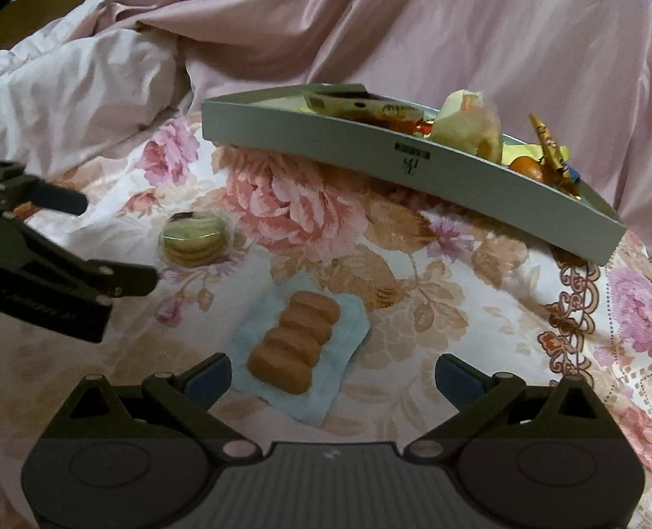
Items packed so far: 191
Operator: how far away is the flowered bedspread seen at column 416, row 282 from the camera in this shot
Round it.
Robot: around 22 cm
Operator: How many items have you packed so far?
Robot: 191 items.
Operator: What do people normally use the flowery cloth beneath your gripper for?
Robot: Covering a bed.
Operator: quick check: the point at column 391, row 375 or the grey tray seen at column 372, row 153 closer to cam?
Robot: the point at column 391, row 375
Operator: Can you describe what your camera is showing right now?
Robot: Black gripper parts reach over a floral bedspread holding a long grey box of packaged items, a round green snack in clear wrapping, and a packet of brown bread-like pieces.
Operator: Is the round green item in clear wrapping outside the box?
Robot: Yes, it's outside.
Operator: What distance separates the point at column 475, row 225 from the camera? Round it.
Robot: around 21 cm
